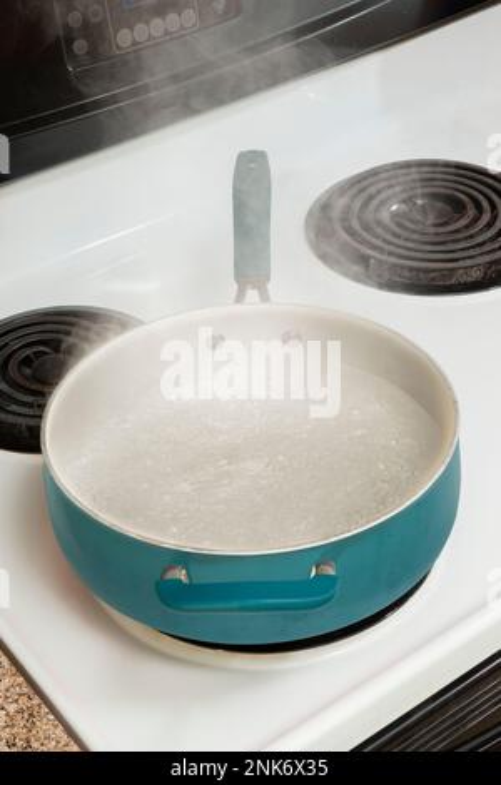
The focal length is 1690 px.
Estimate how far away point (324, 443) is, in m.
1.233
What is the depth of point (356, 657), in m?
1.155
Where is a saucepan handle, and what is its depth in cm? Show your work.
Position in the image: (247, 595)
Edge pixels: (159, 597), (334, 593)
Size in the image = √((334 - 159)² + (597 - 593)²) = 175 px
True size ≈ 11.1 cm
Depth = focal length × true size / size in the image = 1690 × 11.1 / 175 = 107.2 cm
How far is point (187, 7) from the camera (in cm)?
155.2
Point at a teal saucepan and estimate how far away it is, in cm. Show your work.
Position in the image: (251, 478)
Edge pixels: (47, 485), (458, 475)
Size in the image = √((458 - 47)² + (485 - 475)²) = 411 px
True size ≈ 28.7 cm
Depth = focal length × true size / size in the image = 1690 × 28.7 / 411 = 118.0 cm
